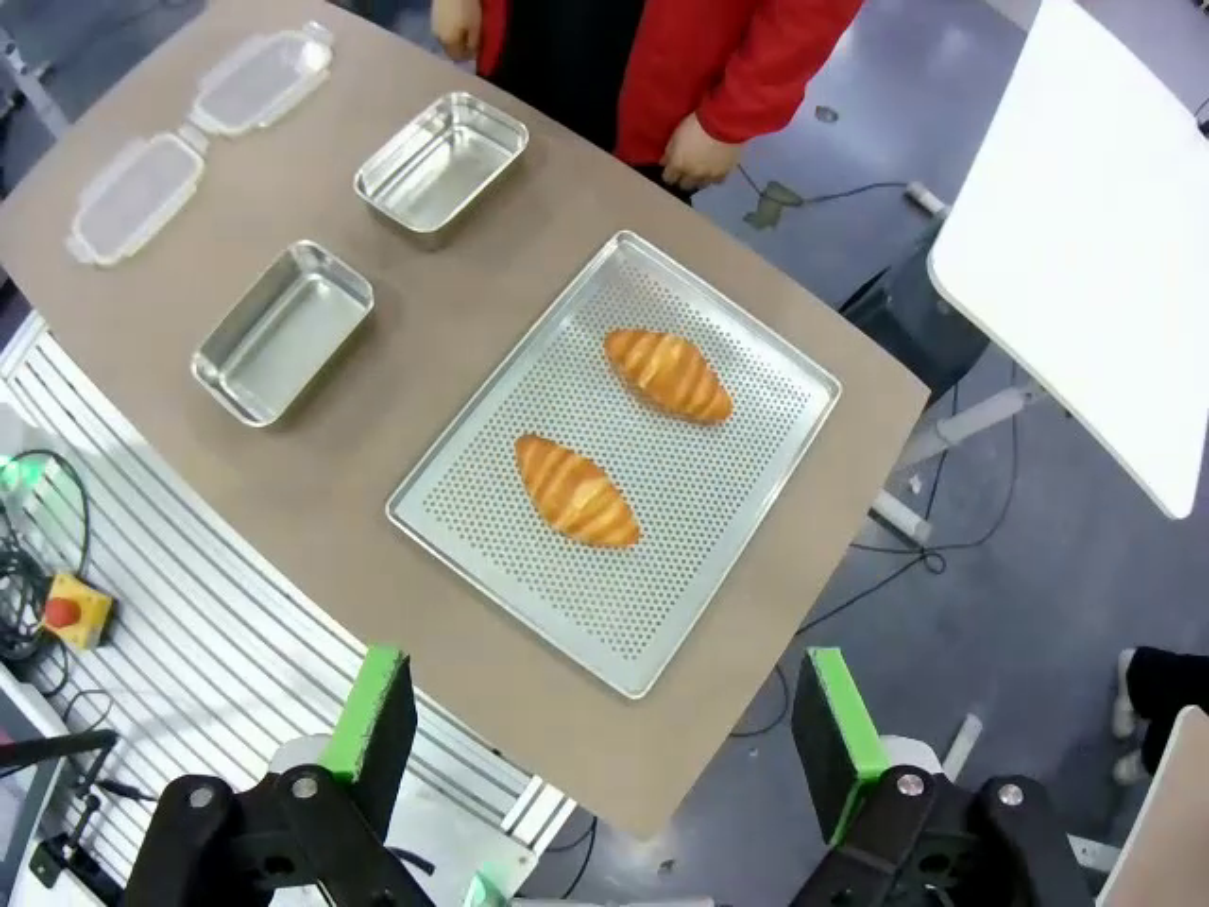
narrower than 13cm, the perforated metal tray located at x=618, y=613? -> No.
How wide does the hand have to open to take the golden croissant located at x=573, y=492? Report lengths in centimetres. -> 6.6cm.
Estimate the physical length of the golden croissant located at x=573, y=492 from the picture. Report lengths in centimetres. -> 14.1cm.
